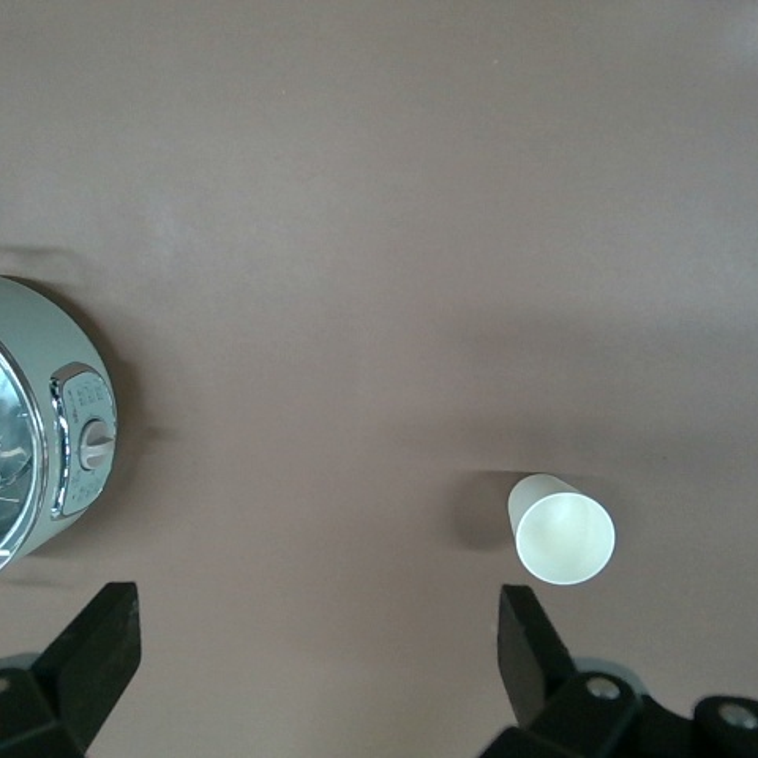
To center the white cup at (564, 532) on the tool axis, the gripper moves 0.173 metres to the right and 0.081 metres down.
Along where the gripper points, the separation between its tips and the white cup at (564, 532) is 0.310 metres.
